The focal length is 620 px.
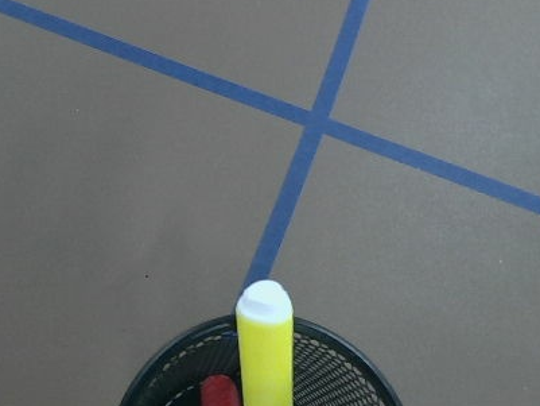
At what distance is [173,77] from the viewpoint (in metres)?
0.335

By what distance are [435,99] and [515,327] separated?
5.02 inches

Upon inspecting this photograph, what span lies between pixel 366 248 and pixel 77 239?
14.1 cm

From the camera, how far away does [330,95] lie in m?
0.346

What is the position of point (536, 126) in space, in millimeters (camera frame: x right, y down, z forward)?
(144, -41, 358)

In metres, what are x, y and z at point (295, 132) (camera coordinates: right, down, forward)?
(0.013, -0.036, 0.333)

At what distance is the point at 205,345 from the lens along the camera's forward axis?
19.8 cm

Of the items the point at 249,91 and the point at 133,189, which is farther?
the point at 249,91

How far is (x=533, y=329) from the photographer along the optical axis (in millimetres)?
309

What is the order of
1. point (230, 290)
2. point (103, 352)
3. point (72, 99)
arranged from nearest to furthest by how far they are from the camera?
point (103, 352) < point (230, 290) < point (72, 99)

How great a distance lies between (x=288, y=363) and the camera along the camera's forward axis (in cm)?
18.2

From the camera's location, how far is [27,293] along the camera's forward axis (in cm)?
27.6

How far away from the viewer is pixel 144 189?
1.004ft

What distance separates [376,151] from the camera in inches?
13.22

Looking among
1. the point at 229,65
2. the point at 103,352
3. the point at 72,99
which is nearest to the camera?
the point at 103,352

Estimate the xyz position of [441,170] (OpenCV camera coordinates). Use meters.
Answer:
(0.088, -0.016, 0.337)

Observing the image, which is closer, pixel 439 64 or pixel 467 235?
pixel 467 235

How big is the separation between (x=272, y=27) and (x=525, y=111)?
14.6cm

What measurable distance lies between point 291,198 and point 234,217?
31 mm

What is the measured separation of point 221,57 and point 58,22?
0.091 m

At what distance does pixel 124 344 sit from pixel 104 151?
3.89 inches

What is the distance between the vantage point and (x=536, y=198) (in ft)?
1.113

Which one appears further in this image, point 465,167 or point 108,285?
point 465,167
